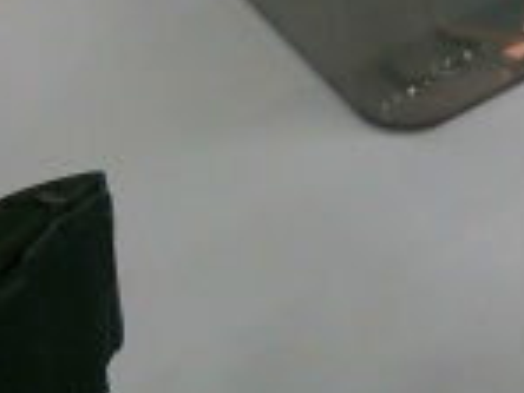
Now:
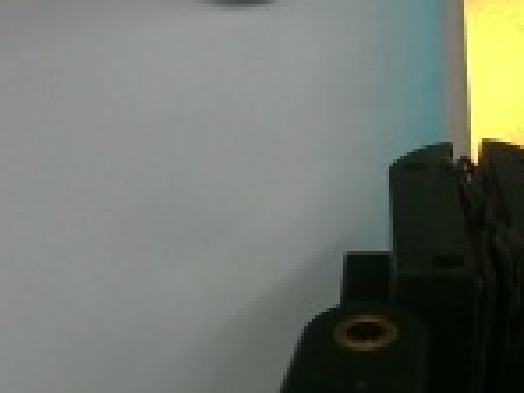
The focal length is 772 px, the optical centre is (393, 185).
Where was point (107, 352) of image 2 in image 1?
[291, 365]
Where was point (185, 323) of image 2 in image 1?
[350, 351]
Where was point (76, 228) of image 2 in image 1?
[270, 277]
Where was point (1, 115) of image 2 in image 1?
[217, 193]
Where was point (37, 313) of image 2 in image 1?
[239, 333]
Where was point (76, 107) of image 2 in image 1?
[272, 194]
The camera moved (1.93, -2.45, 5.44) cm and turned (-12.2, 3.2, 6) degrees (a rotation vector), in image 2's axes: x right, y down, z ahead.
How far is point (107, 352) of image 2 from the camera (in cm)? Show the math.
Match in image 1: (291, 365)
Lens distortion: small
Without the rotation = (291, 365) rotated by (12.2, -3.2, -6) degrees = (261, 210)
Shift in x = 261 - 107 = 154 px
Pixels from centre = 261 - 393 = -132 px
Depth = (focal length × move right - pixels from centre × move ahead) / shift = (772 × 1.93 - (-132) × 5.44) / 154 = (1489.96 - (-718.08)) / 154 = 2208.04 / 154 = 14.3 cm
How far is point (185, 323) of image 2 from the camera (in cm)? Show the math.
Match in image 1: (350, 351)
Lens distortion: small
Without the rotation = (350, 351) rotated by (12.2, -3.2, -6) degrees = (317, 190)
Shift in y = 190 - 323 = -133 px
Pixels from centre = 190 - 185 = 5 px
Depth = (focal length × move down - pixels from centre × move ahead) / shift = (772 × (-2.45) - 5 × 5.44) / (-133) = (-1891.4 - 27.2) / (-133) = -1918.6 / (-133) = 14.4 cm
